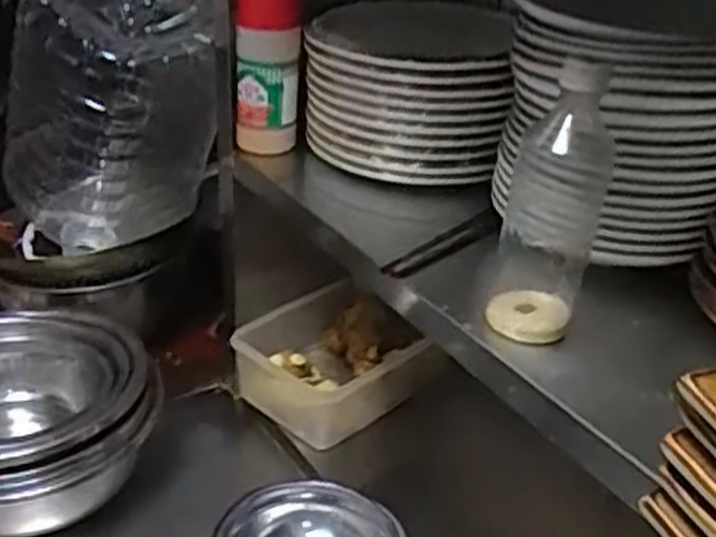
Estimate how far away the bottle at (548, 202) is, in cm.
58.6
